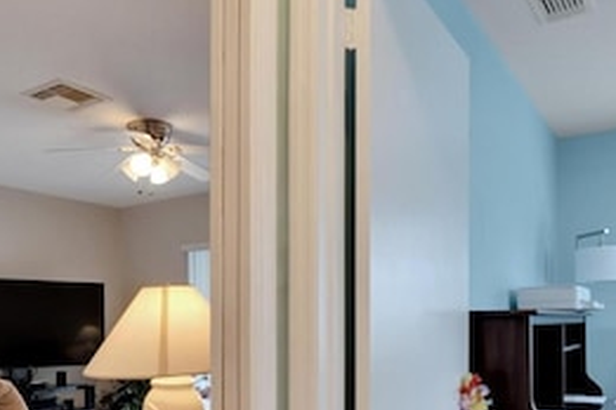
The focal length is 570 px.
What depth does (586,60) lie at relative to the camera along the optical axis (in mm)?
3035

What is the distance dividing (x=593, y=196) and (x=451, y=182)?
271cm

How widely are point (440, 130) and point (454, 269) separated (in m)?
0.42

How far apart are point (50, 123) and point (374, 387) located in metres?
3.10

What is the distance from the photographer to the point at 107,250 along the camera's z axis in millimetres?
6050

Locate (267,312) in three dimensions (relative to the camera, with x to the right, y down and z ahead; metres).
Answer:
(-0.08, 0.23, 1.15)

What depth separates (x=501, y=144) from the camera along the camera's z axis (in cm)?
284

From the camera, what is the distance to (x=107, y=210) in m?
6.13

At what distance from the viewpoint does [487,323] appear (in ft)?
6.86

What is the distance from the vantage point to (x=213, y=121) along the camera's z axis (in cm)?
126

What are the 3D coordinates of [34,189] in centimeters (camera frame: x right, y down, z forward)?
(-256, -10, 535)

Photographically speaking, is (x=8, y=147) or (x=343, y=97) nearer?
(x=343, y=97)

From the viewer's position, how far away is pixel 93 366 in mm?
1568

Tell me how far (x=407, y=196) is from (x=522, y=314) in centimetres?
82

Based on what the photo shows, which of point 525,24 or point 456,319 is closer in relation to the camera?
point 456,319

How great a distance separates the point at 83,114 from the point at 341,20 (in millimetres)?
2566

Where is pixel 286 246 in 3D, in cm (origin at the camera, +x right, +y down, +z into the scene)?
(-5, 10, 123)

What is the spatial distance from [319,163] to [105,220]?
5.33 meters

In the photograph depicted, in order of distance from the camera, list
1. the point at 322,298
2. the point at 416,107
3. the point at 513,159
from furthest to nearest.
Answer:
the point at 513,159
the point at 416,107
the point at 322,298

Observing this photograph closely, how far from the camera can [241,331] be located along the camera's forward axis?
1125 millimetres

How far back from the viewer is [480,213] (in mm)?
2401

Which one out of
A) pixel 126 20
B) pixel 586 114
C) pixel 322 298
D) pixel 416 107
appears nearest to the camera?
pixel 322 298
